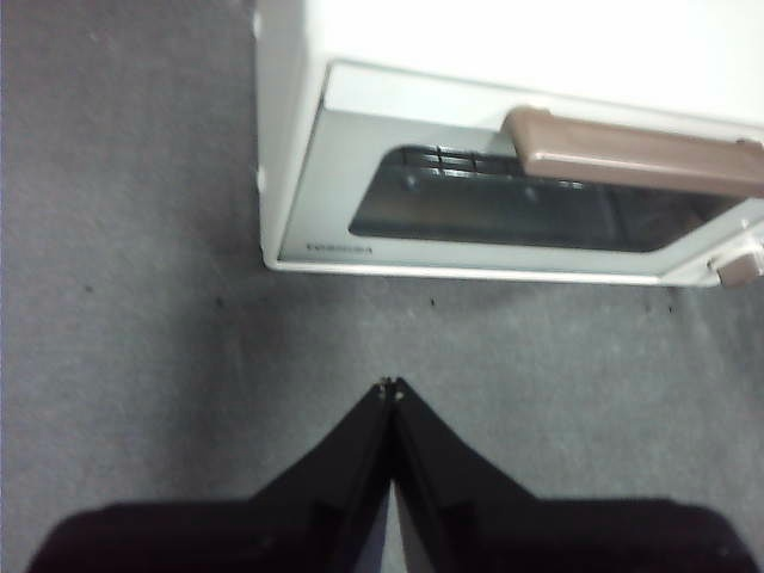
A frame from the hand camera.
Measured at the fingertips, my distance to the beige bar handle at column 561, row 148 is 13.8 centimeters.
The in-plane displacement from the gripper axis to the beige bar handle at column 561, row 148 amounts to 6.5 centimeters right and 4.7 centimeters up.
